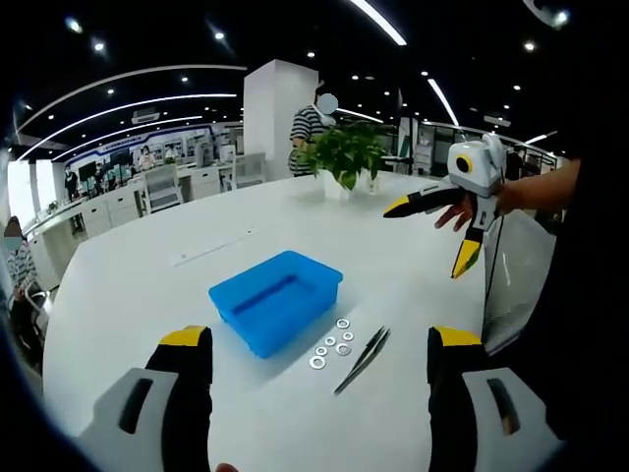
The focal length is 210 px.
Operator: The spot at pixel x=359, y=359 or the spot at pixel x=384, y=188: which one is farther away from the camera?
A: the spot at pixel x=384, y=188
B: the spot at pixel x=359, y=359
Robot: A
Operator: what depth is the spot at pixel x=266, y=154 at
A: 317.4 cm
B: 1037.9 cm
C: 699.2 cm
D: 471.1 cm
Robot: A
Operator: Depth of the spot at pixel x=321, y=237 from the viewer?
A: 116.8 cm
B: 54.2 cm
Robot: B
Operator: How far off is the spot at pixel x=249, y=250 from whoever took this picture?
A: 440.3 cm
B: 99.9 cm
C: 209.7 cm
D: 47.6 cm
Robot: D
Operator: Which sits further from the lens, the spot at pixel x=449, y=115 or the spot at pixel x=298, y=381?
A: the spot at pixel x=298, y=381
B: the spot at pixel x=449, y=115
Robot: B
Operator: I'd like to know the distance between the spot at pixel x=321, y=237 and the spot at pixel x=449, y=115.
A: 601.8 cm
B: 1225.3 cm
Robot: A
